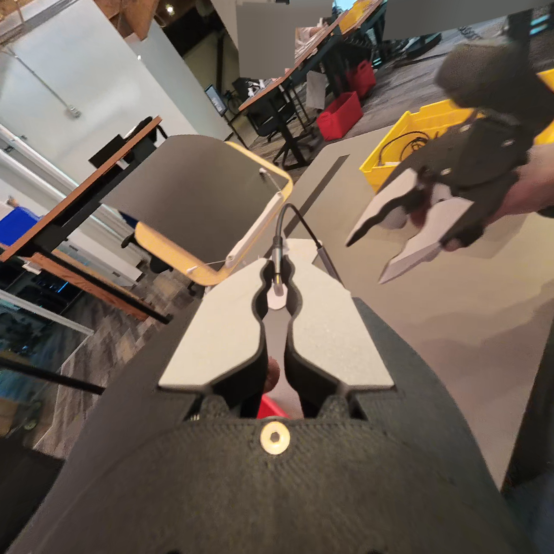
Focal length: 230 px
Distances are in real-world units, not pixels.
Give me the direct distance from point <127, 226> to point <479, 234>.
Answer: 182.6 in
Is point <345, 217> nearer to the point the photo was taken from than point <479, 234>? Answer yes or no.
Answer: No
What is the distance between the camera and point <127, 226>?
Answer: 153.5 in
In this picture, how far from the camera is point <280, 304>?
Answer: 22.5 in
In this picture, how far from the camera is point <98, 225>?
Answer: 145.3 in
